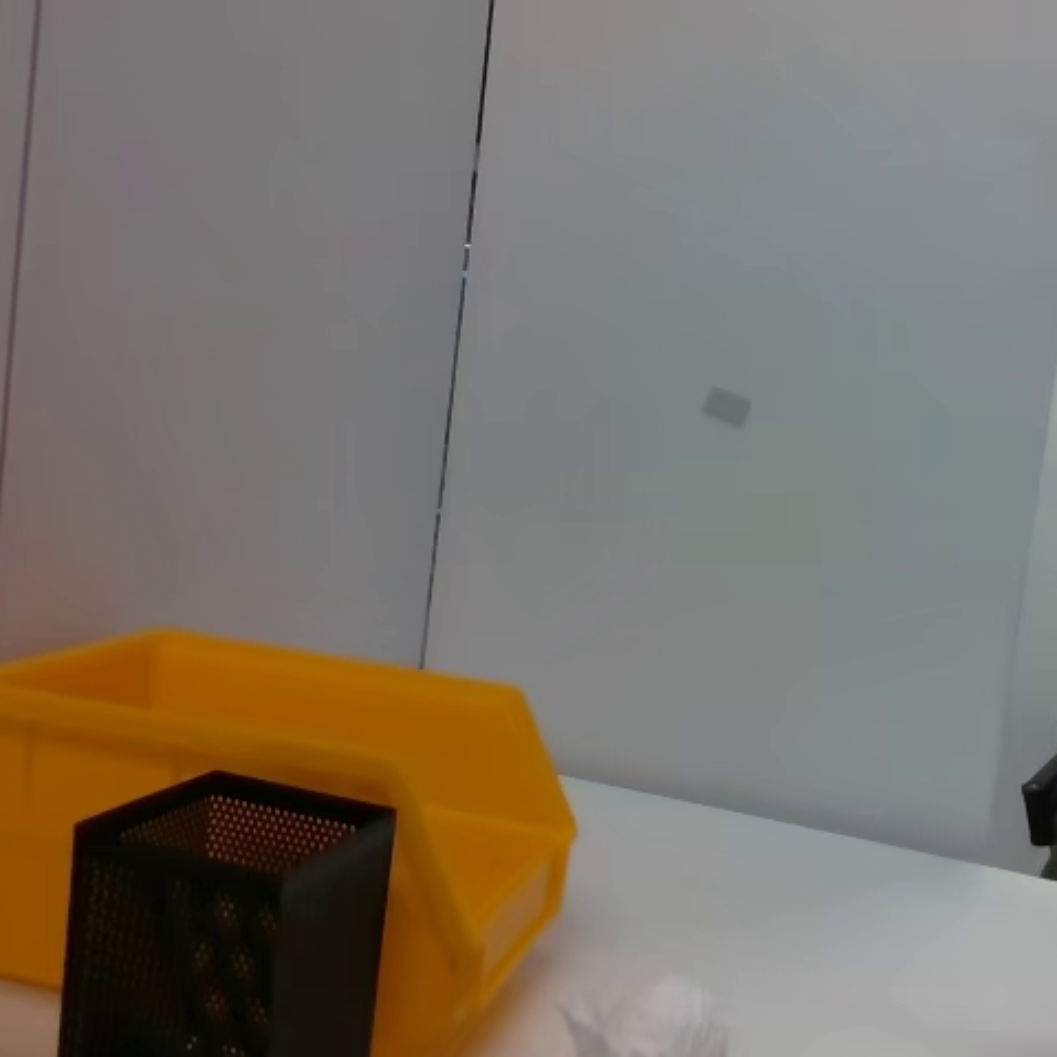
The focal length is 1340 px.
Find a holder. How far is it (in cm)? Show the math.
Location: (230, 914)
Edges: (68, 908), (382, 934)
Span in the image = √((382 − 68)² + (934 − 908)²) = 315 px
Actual span ≈ 9.8 cm
Distance from the camera = focal length × actual span / span in the image = 1340 × 9.8 / 315 = 41.7 cm
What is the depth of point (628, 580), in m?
0.905
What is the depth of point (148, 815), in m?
0.429
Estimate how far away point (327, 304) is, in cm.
75.6
